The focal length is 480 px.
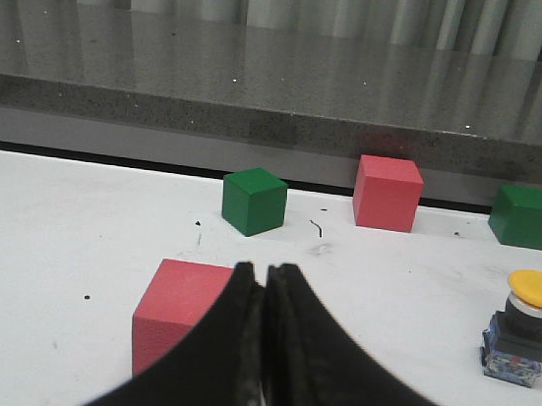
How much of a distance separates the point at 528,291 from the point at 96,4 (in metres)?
1.14

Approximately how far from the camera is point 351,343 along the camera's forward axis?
0.08 m

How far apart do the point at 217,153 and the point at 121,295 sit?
9.63 inches

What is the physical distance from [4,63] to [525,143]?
0.63 m

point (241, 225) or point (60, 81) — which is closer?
point (241, 225)

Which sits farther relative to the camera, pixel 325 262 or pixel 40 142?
pixel 40 142

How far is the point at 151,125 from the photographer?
22.70 inches

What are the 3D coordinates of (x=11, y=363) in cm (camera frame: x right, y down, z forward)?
(-16.9, 10.4, 32.0)

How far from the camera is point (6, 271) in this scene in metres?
0.40

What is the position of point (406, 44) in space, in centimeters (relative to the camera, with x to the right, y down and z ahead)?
(31.6, -36.8, 111.6)

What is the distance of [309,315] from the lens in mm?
93

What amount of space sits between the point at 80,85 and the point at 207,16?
2.072 ft

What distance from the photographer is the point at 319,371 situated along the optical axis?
0.07 metres

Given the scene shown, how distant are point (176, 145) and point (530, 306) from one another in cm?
41.3

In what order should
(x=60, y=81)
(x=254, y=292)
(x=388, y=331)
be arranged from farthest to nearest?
(x=60, y=81) → (x=388, y=331) → (x=254, y=292)

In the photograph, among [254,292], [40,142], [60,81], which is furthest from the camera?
[40,142]

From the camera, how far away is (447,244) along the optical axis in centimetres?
51.1

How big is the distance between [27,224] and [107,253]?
0.309ft

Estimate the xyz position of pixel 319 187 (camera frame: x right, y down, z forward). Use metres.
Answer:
(0.060, -0.020, 0.595)

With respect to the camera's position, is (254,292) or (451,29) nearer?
(254,292)

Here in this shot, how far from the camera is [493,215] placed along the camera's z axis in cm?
54.8

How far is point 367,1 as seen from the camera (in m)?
1.10

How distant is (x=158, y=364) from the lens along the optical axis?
7.4 cm
